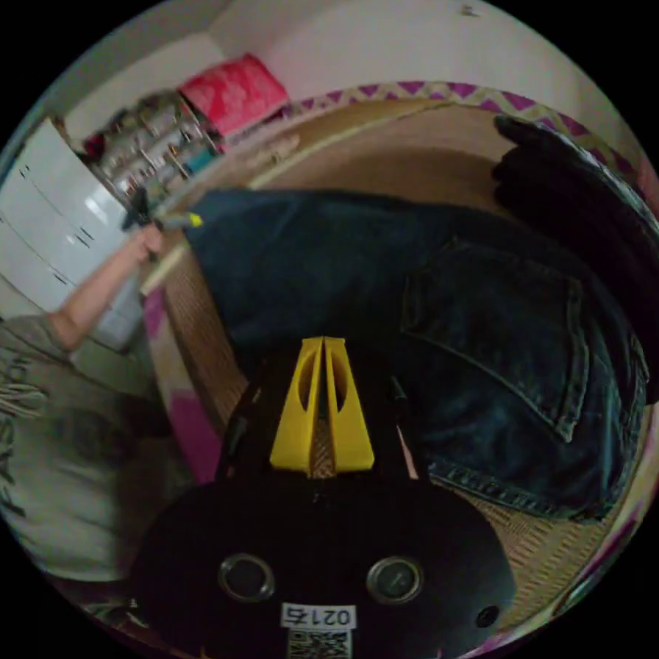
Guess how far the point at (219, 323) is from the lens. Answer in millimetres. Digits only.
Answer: 281
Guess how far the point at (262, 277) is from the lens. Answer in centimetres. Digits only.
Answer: 27.5
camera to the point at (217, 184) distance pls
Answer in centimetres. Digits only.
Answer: 62.6
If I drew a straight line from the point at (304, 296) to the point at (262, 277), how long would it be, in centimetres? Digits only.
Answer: 7.9
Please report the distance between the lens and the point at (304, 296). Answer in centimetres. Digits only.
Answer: 23.9
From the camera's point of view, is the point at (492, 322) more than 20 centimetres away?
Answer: no
